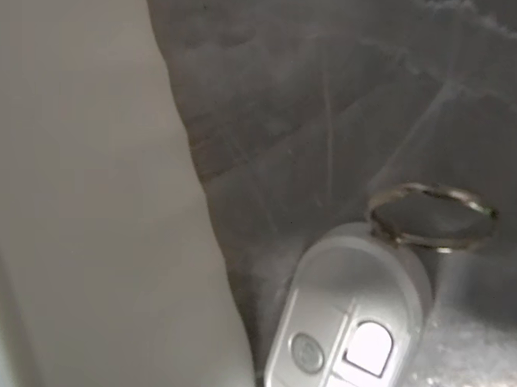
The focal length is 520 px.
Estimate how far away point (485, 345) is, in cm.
10.9
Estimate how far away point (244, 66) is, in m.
0.121
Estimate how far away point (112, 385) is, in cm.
8.8
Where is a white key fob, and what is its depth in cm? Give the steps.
Location: (355, 312)
Edge pixels: (281, 321), (407, 363)
Size in pixels = √((407 − 281)² + (363 − 321)²) = 133 px
True size ≈ 2.8 cm
Distance = focal length × true size / size in pixels = 520 × 2.8 / 133 = 10.9 cm
